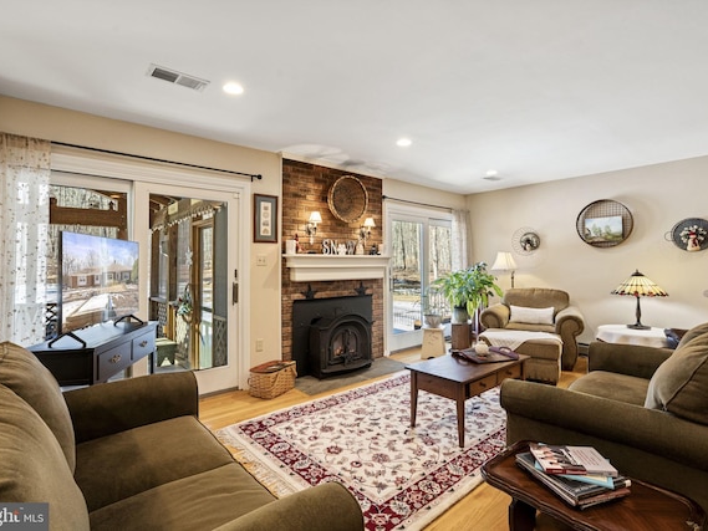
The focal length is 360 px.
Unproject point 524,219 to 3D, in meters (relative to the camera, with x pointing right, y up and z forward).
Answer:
(2.62, 0.71, 5.53)

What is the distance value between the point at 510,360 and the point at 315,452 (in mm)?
1666

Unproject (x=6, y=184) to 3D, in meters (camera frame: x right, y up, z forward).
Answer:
(-2.37, 0.55, 2.53)

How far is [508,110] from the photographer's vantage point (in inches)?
113

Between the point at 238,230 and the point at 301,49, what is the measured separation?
2054mm

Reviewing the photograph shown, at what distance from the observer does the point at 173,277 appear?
11.5 feet

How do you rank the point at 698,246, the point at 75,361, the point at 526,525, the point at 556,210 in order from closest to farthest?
the point at 526,525, the point at 75,361, the point at 698,246, the point at 556,210

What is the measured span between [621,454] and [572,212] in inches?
170

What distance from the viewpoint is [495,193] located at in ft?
19.2

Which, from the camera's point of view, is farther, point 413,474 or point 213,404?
point 213,404

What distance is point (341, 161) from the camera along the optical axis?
422cm

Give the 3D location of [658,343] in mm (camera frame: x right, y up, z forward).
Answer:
(3082, -791, 3613)

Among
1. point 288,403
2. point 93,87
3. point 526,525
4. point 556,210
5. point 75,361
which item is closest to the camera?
point 526,525

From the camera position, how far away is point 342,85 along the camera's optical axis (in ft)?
8.16

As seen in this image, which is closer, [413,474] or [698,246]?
[413,474]

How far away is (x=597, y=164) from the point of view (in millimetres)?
4383

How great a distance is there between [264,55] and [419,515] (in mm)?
2654

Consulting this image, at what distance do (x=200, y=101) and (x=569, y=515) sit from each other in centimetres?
314

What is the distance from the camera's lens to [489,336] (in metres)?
4.13

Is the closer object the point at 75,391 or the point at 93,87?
the point at 75,391

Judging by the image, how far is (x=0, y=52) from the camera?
2.11 m

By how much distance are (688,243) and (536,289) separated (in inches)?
67.3

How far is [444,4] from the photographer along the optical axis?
172cm
